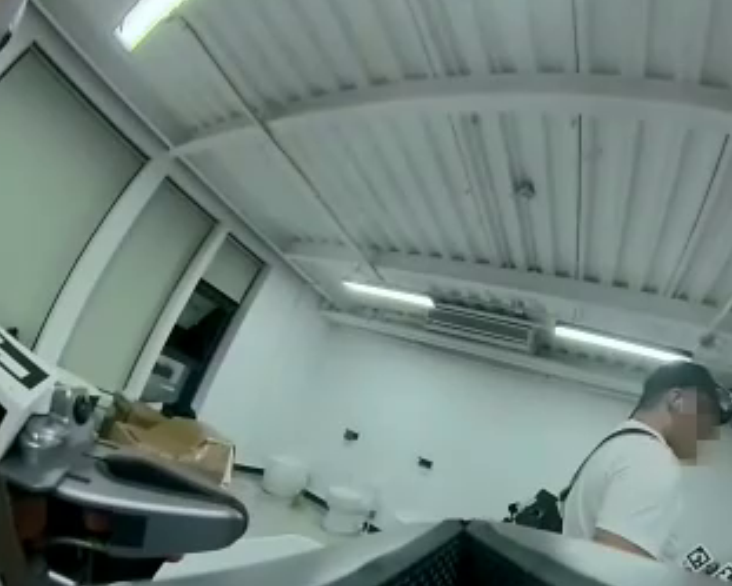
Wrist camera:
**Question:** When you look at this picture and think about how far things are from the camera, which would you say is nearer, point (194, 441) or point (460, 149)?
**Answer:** Point (460, 149).

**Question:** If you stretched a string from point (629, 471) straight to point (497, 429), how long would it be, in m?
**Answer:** 3.51 meters.

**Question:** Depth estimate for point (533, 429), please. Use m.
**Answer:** 3.42 meters.

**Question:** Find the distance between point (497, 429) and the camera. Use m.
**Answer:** 3.62 meters.

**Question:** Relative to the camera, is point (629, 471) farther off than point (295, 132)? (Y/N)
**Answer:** N.

